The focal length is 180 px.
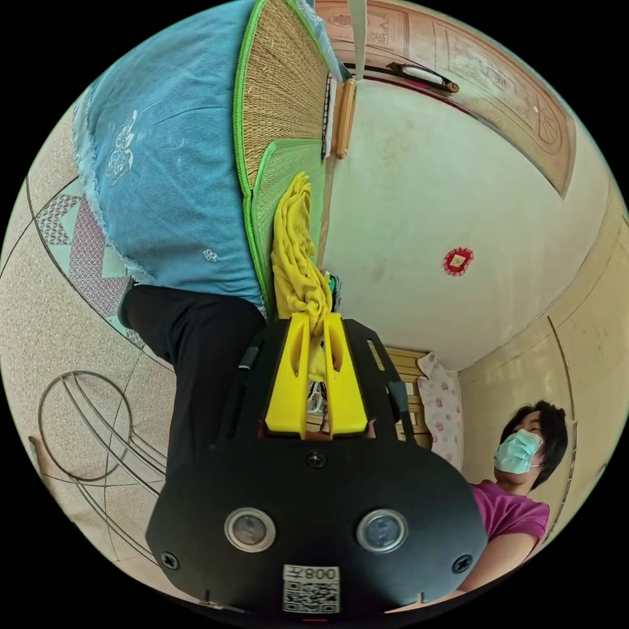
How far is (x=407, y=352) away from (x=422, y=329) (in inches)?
20.09

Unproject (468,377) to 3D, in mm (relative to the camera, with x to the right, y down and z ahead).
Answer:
(2780, 1041, 2582)

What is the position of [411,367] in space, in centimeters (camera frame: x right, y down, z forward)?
(136.7, 69.0, 240.9)

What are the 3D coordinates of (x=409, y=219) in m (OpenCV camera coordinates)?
(0.736, -0.798, 1.221)

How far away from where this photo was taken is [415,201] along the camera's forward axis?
3.599 feet

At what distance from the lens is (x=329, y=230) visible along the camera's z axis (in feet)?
4.763

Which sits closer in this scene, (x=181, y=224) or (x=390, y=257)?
(x=181, y=224)

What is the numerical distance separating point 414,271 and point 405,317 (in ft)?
2.262

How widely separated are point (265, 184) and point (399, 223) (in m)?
1.374

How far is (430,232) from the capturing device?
1.260 metres

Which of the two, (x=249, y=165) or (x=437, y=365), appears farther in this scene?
(x=437, y=365)

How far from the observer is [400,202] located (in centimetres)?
114.1

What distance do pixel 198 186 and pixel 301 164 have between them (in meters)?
0.379

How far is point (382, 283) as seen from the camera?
1.789m

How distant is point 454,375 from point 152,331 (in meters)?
4.001

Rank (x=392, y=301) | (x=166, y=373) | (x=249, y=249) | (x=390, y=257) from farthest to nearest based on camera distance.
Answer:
(x=392, y=301)
(x=390, y=257)
(x=166, y=373)
(x=249, y=249)

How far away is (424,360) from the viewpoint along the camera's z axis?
2400 millimetres

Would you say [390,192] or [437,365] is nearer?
[390,192]

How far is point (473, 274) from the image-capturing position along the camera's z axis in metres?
1.416

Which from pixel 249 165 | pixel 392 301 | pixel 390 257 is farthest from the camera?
pixel 392 301

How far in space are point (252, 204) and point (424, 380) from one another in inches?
108.74

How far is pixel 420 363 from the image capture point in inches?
93.49

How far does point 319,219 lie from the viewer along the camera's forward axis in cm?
95.4
